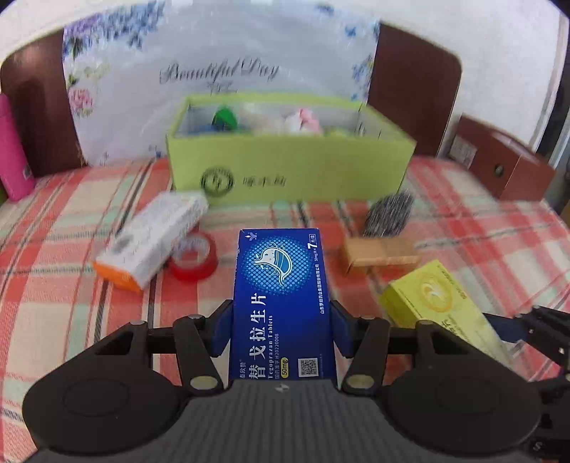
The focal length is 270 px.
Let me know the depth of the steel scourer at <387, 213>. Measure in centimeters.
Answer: 26.5 centimeters or so.
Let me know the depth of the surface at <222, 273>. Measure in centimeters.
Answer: 23.1 centimeters or so.
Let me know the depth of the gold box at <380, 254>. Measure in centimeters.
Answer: 23.4 centimeters or so.
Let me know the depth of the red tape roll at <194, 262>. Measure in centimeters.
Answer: 21.6 centimeters or so.
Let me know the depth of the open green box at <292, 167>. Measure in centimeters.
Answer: 27.1 centimeters or so.
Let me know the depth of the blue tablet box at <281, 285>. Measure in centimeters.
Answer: 14.4 centimeters or so.
